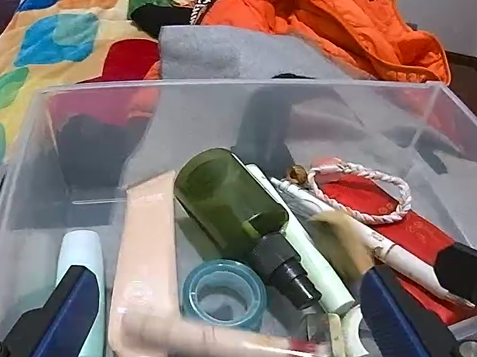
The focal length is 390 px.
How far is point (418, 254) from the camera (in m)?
0.194
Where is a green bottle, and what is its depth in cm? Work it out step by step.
Position in the image: (237, 214)
Edge pixels: (230, 258), (284, 208)
Span in pixels = sqrt((284 - 230)**2 + (258 - 208)**2) = 74 px
True span ~ 3.5 cm
Depth = focal length * true span / span in pixels = 390 * 3.5 / 74 = 18.4 cm
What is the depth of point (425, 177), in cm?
25.7
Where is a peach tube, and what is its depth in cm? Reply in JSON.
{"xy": [146, 266], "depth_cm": 18.4}
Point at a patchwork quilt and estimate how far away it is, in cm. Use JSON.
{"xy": [72, 31], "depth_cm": 55.8}
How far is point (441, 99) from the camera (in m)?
0.234
